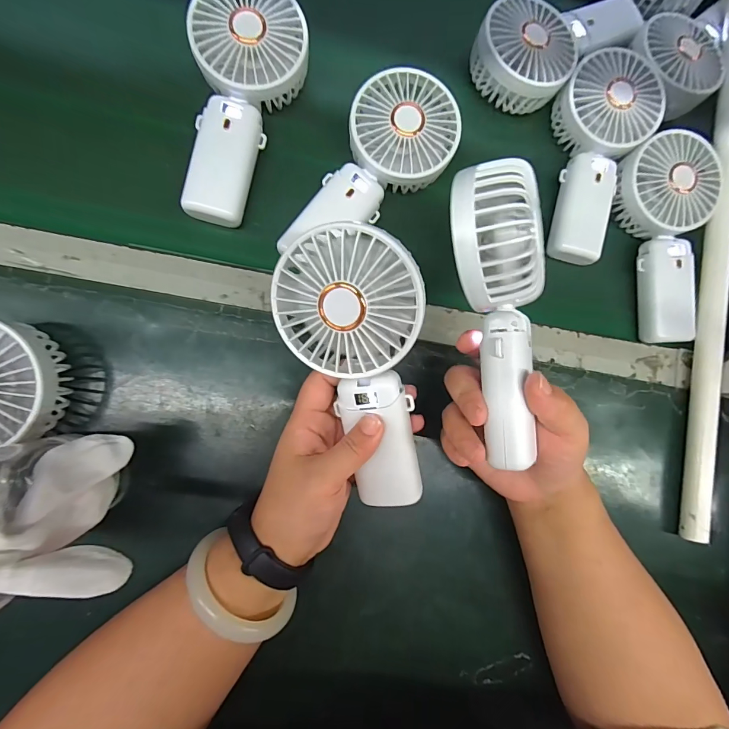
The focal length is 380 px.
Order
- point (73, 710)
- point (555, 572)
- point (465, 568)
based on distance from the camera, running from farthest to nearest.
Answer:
point (465, 568), point (555, 572), point (73, 710)

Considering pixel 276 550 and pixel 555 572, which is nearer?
pixel 276 550

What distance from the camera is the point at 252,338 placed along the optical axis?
299 millimetres

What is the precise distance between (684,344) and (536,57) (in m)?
0.29

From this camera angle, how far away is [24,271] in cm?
28.2

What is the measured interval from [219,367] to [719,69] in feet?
1.72

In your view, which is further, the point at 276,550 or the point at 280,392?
the point at 280,392

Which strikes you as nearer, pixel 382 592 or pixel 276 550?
pixel 276 550

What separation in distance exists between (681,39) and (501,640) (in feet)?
1.81

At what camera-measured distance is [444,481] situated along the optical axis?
31.6 cm

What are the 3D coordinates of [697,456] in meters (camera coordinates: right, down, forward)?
(0.291, 0.080, 0.335)

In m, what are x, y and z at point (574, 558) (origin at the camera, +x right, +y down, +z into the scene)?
(0.141, 0.131, 0.258)

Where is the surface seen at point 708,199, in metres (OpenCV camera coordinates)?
(0.305, -0.146, 0.339)

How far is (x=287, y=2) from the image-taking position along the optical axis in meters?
0.29

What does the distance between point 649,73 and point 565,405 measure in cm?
33.2

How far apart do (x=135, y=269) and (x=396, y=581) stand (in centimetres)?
31.9

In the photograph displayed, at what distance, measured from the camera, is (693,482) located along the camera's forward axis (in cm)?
33.4

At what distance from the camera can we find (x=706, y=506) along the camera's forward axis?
326 millimetres

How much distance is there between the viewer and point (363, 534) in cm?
30.0

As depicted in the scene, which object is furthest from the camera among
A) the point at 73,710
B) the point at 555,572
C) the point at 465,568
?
the point at 465,568

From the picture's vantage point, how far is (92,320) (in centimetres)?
28.3

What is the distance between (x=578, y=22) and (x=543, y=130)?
0.09 meters

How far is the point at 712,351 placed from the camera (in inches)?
13.30
